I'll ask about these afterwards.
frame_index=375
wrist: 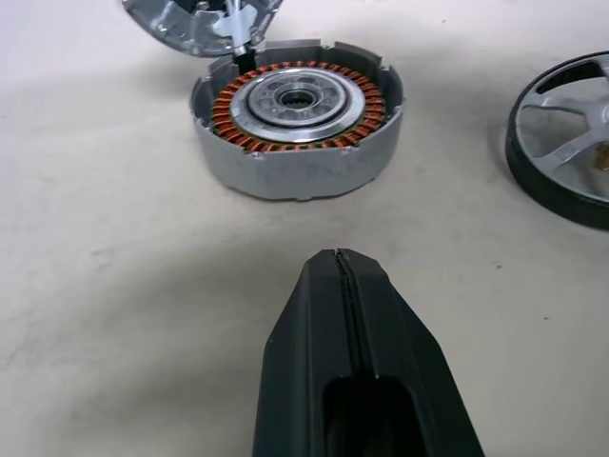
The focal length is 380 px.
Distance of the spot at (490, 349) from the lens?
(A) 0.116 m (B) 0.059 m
(A) 0.116 m
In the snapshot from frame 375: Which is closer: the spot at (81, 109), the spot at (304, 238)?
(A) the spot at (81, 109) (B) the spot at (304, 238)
(B) the spot at (304, 238)
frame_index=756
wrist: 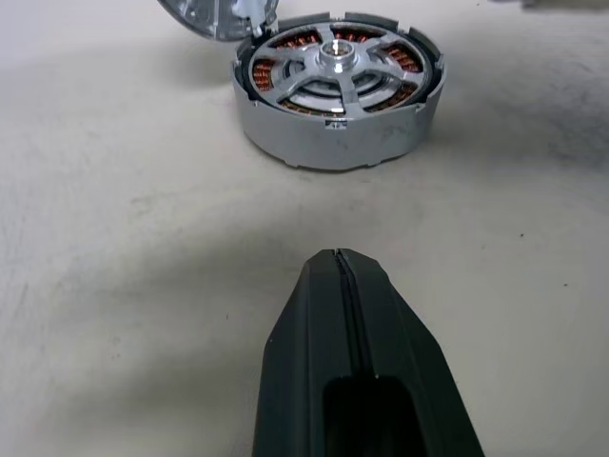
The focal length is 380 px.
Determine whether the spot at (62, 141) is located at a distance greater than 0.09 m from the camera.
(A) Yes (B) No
(A) Yes
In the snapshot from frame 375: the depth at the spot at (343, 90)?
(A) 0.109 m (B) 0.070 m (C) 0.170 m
(C) 0.170 m
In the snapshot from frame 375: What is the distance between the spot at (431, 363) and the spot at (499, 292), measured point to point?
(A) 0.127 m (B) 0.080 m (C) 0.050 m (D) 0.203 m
(B) 0.080 m
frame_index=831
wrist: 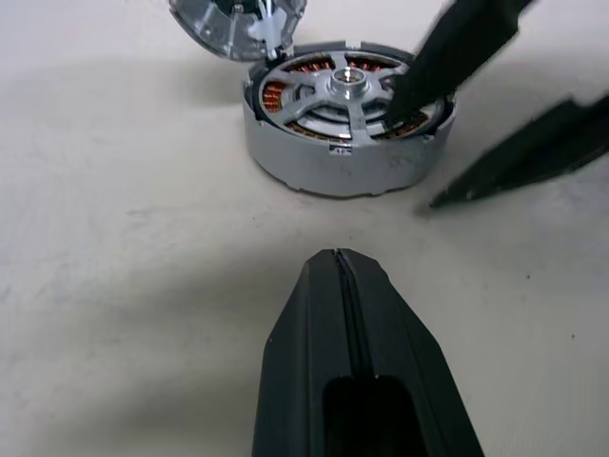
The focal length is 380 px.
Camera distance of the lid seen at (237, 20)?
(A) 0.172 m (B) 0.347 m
(A) 0.172 m
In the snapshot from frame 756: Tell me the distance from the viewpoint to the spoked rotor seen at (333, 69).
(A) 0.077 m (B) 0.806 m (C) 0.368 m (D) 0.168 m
(D) 0.168 m
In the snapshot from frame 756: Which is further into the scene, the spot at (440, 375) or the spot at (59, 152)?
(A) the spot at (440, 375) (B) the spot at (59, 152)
(B) the spot at (59, 152)
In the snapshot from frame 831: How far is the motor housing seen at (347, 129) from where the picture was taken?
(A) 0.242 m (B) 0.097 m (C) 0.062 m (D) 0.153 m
(D) 0.153 m
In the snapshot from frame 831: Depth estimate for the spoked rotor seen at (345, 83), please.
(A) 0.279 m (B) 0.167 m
(B) 0.167 m
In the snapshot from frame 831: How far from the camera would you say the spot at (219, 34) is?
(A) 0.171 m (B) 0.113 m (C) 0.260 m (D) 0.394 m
(A) 0.171 m
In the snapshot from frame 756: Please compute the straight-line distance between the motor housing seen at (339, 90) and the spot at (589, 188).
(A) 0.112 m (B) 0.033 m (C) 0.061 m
(A) 0.112 m
